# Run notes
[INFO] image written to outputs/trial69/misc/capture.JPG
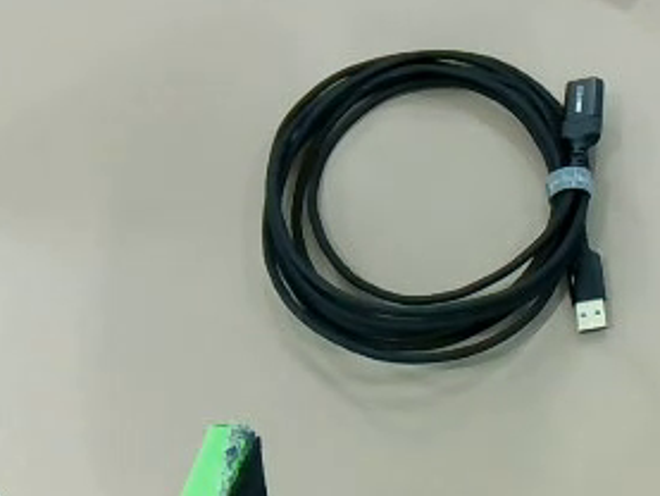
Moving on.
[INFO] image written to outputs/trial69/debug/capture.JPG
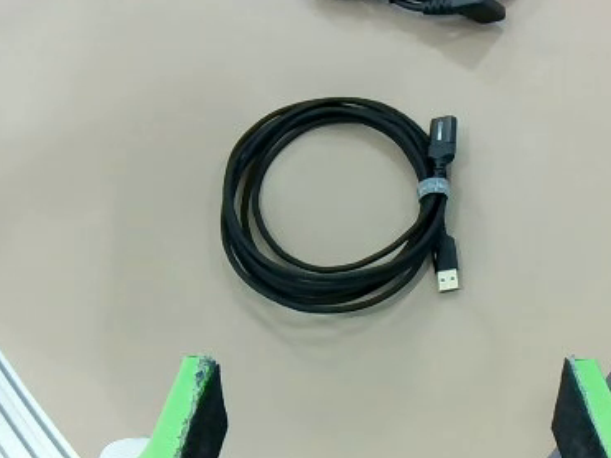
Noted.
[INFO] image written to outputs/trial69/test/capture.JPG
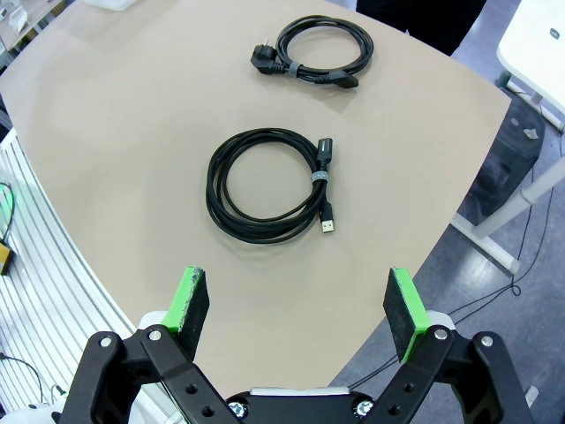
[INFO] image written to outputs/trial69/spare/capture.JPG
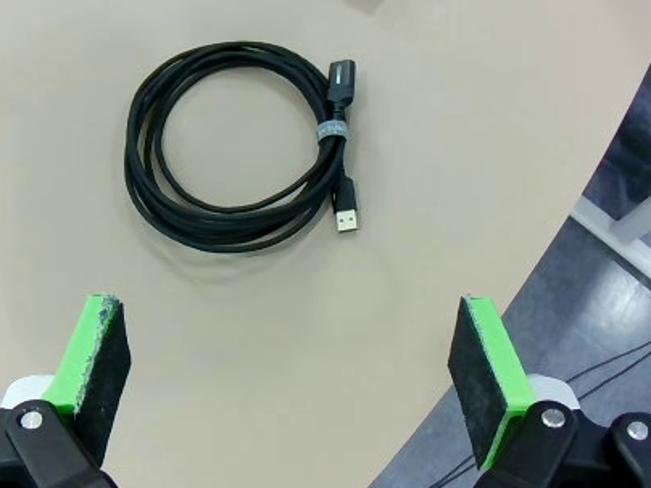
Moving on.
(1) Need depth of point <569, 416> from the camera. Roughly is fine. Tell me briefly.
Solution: 4 inches.
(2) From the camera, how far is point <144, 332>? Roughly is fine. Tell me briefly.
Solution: Approximately 14 inches.
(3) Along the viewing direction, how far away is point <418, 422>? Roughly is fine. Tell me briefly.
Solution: Looks like 13 inches.
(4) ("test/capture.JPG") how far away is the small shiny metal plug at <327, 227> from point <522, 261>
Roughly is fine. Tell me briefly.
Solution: Roughly 49 inches.
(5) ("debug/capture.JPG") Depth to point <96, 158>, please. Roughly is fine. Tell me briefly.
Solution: I'd estimate 18 inches.
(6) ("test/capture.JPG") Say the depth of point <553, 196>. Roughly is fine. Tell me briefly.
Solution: About 46 inches from the camera.
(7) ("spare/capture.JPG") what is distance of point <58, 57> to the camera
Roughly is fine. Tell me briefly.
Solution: 16 inches or so.
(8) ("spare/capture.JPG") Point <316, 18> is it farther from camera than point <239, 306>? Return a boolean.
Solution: True
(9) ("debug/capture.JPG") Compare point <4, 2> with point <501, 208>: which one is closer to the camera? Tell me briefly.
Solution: It's point <501, 208>.
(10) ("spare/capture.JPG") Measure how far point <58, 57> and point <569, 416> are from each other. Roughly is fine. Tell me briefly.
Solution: About 17 inches apart.
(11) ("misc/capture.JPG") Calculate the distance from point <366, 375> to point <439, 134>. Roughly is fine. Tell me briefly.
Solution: roughly 5 inches
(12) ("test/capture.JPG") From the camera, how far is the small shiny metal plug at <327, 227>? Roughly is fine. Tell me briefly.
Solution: Close to 14 inches.
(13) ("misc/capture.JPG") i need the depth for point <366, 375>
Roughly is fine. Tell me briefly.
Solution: Close to 14 inches.
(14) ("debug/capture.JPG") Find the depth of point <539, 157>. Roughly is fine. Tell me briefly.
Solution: Close to 15 inches.
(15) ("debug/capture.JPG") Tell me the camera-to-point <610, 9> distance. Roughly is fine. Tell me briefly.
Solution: Its depth is about 16 inches.
